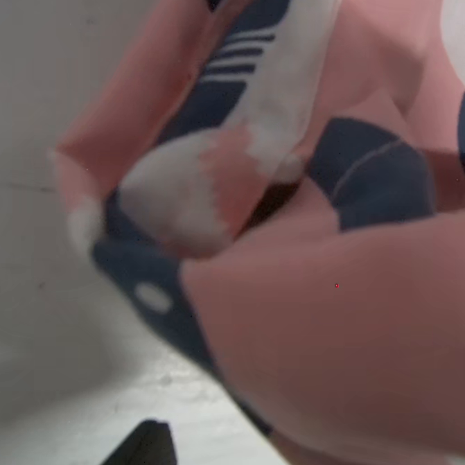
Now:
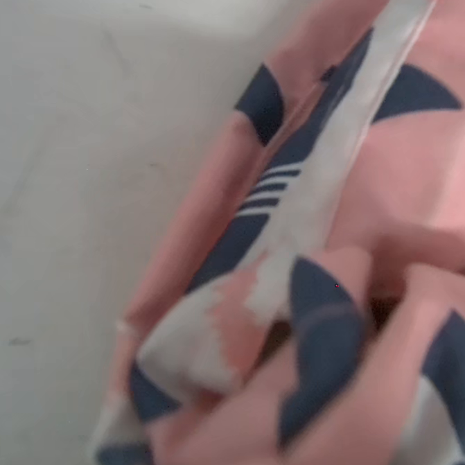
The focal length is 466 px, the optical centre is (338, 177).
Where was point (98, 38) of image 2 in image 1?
out of view
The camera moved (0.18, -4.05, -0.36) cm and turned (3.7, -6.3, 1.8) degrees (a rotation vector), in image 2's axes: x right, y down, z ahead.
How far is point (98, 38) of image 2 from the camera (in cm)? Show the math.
Match in image 1: out of view, so can't triangulate
Depth ~ 9.2 cm
